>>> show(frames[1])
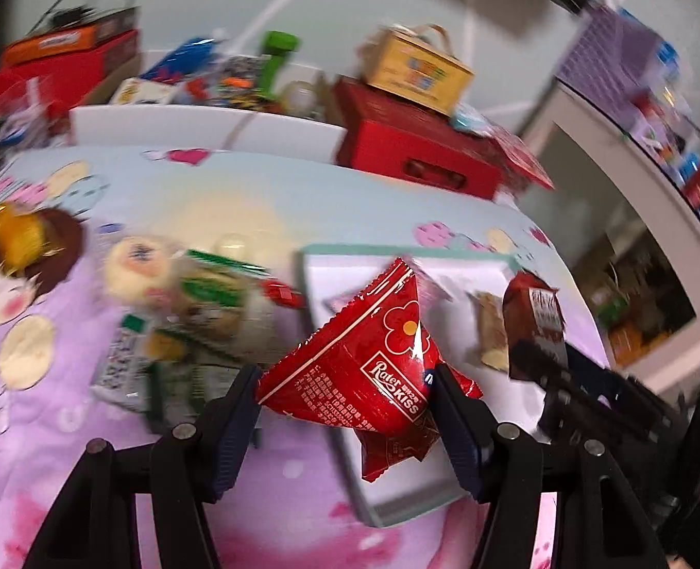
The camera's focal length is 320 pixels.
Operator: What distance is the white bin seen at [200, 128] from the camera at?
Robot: 14.0 inches.
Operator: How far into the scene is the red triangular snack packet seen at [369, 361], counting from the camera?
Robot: 4.0 inches.
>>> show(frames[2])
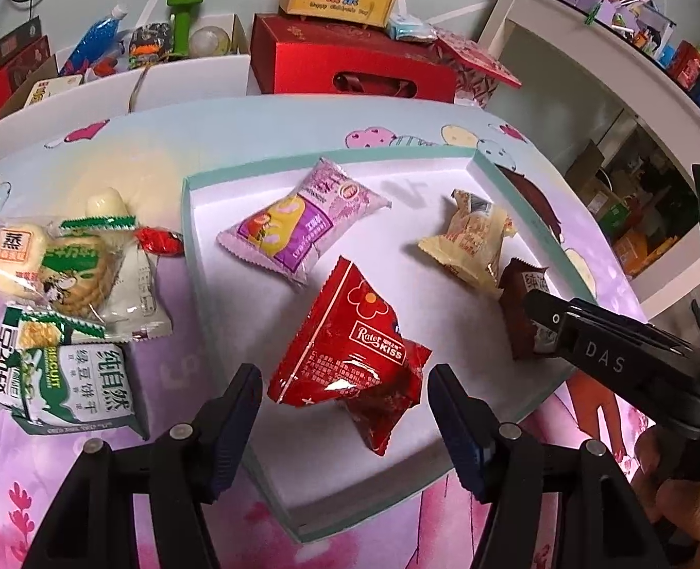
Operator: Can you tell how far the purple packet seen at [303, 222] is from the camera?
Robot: 7.1 inches.
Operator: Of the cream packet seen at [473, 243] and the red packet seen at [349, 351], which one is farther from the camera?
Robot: The cream packet.
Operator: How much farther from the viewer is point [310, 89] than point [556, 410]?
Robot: 7.9 inches.
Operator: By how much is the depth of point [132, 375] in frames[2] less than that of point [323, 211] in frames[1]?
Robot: 8.2 inches.
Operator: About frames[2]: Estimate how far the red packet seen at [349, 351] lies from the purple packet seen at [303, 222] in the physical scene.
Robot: 3.3 inches.
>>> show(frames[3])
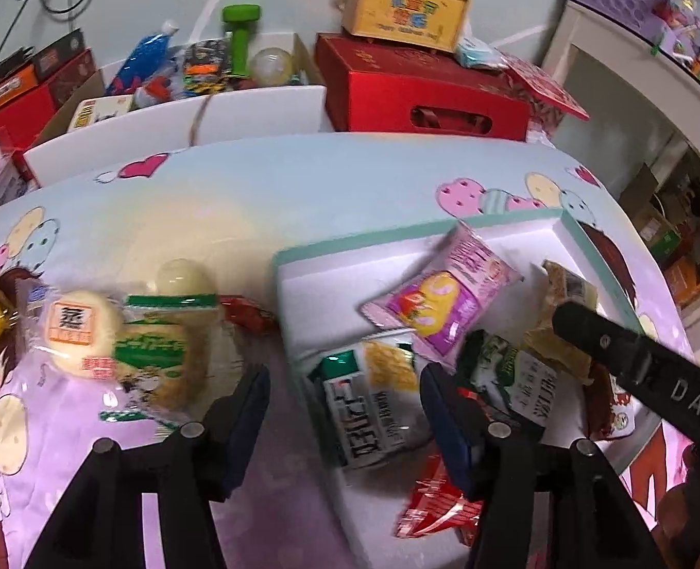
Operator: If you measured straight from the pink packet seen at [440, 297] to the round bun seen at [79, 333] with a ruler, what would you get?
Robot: 8.5 inches.
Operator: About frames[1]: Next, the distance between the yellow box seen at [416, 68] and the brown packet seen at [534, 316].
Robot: 22.6 inches.
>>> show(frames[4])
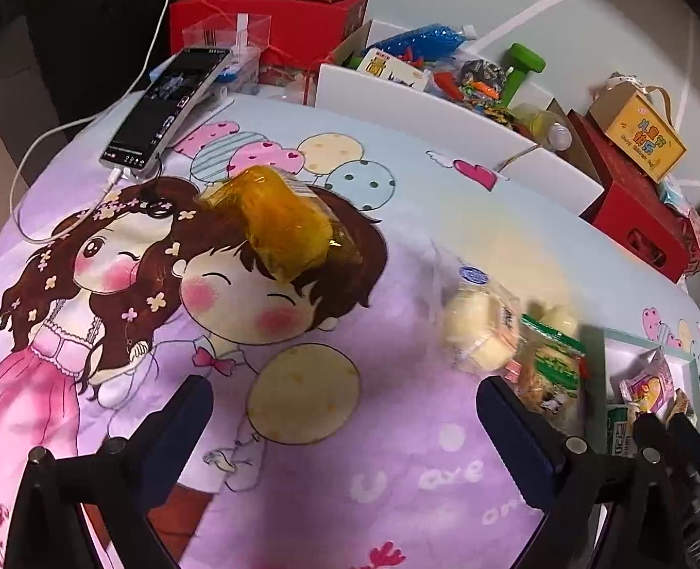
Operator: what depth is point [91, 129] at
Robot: 9.6 inches.
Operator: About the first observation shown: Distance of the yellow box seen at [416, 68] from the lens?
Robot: 20.8 inches.
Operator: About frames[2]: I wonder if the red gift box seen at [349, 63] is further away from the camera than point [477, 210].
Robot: Yes.
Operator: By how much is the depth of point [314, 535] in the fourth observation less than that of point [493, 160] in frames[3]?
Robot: 8.1 inches.
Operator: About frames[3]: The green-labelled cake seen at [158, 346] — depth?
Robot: 5.5 inches.
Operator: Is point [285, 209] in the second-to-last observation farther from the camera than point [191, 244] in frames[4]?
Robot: Yes.
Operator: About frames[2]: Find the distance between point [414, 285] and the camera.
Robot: 8.7 inches.
